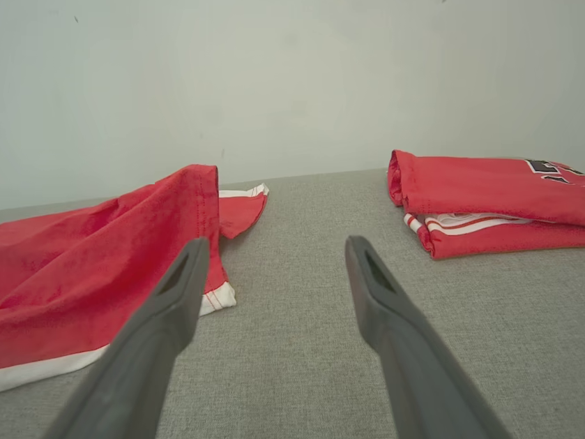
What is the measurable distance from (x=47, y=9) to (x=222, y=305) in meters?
0.580

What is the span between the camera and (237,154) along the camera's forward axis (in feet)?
2.075

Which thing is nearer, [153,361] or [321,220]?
[153,361]

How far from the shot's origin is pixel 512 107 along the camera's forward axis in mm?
593

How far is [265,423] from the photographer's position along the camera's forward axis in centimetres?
18.1

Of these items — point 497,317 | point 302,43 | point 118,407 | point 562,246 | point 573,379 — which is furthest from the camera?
point 302,43

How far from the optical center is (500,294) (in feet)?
0.801

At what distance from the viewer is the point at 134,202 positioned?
0.906ft

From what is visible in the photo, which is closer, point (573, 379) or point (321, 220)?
point (573, 379)

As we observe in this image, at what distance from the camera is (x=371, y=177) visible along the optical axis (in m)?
0.450

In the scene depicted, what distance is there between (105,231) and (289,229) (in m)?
0.161

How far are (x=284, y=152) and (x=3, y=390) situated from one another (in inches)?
20.16

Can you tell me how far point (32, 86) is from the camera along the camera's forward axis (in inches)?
22.64

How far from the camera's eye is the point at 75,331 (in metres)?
0.227

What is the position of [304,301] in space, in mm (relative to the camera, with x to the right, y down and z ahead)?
(9, 61, 252)

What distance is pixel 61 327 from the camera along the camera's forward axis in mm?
224

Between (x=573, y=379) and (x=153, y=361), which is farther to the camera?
(x=573, y=379)

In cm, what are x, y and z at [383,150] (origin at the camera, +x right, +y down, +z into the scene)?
(16.3, -12.5, 62.8)

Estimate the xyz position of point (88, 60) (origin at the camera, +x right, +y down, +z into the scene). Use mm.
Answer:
(-332, -259, 560)

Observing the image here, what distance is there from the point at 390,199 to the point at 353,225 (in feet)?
0.235

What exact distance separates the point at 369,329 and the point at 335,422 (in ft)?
0.404

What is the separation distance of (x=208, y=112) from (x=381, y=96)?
29.5 cm

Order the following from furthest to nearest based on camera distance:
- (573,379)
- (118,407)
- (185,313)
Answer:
(573,379) > (185,313) > (118,407)
